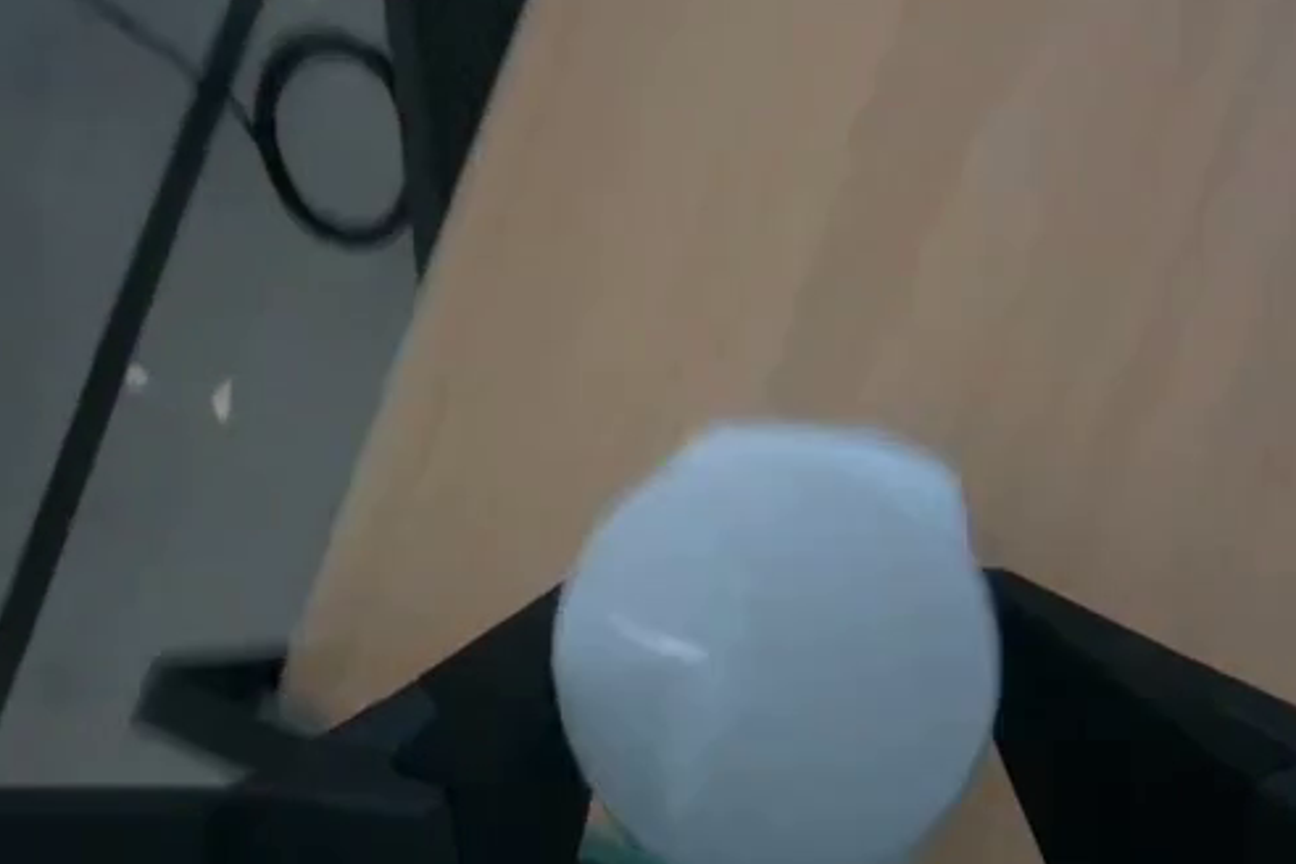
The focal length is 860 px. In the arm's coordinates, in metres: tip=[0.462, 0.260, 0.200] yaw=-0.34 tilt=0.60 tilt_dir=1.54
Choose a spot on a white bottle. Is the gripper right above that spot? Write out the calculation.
White bottle: at (773, 651)
Where the gripper would land: (794, 612)
Error right in the image ≈ 0.002 m
Error up in the image ≈ -0.005 m
Image right, in the arm's axes = (cos(yaw), sin(yaw)) = (cos(-0.34), sin(-0.34)) = (0.943, -0.333)
Image up, in the arm's axes = (-sin(yaw), cos(yaw)) = (0.333, 0.943)
Move = error right × image right + error up × image up = 0.002 × (0.943, -0.333) + (-0.005) × (0.333, 0.943) = (0.000, -0.005) m
Goal = tip + move = (0.462, 0.260) + (0.000, -0.005) = (0.462, 0.255) m
Length of the move = √(0.000² + (-0.005)²) = 0.005 m
Lined up (within 0.02 m)? 0.005 < 0.02, so yes
